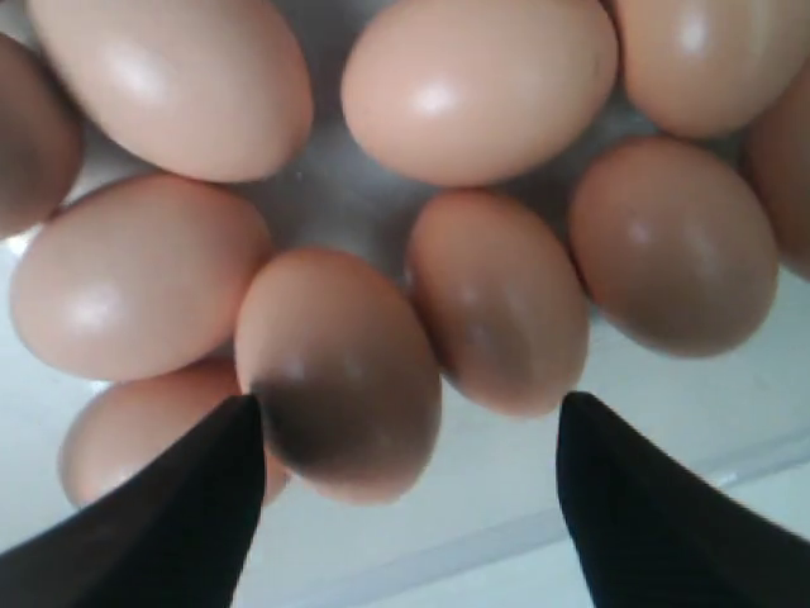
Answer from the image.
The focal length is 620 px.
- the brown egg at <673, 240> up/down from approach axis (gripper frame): up by 3.4cm
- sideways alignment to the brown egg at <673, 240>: right by 5.3cm
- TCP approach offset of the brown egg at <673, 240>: 2.0cm
